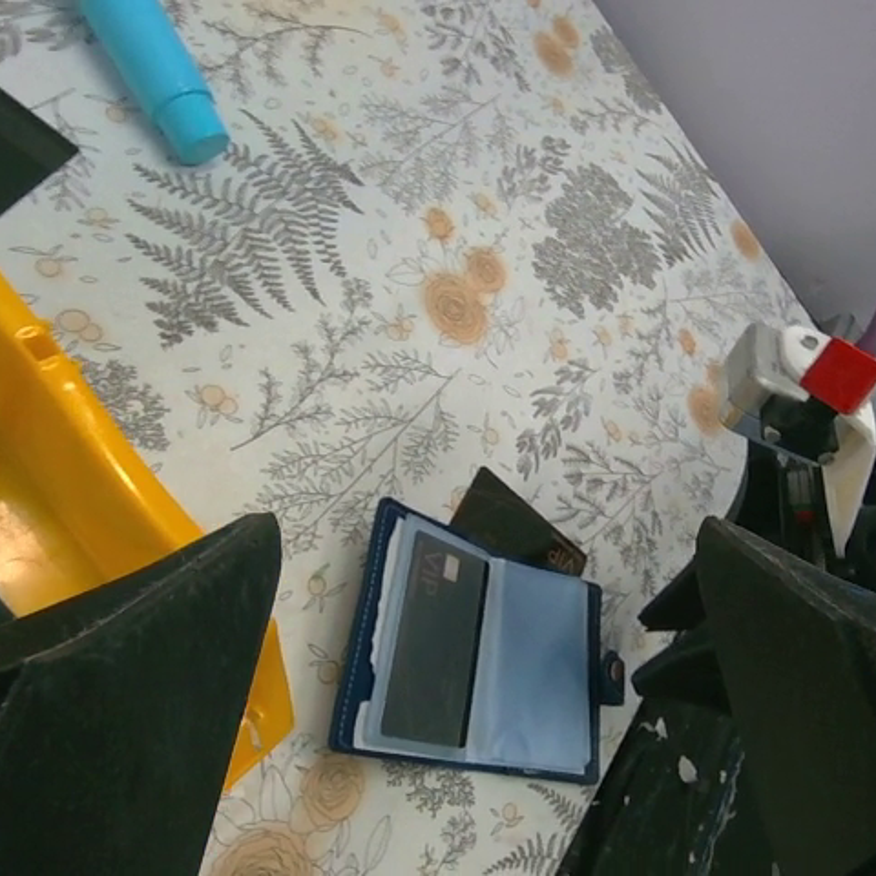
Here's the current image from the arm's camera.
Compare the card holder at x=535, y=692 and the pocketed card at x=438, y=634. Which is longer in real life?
The card holder.
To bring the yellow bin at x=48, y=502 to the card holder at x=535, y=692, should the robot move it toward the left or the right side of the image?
Right.
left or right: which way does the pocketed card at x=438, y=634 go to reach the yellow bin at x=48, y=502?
Left.
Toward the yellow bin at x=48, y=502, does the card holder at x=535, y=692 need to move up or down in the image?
Up.
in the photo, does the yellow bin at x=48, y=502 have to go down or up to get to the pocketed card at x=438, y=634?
Down.
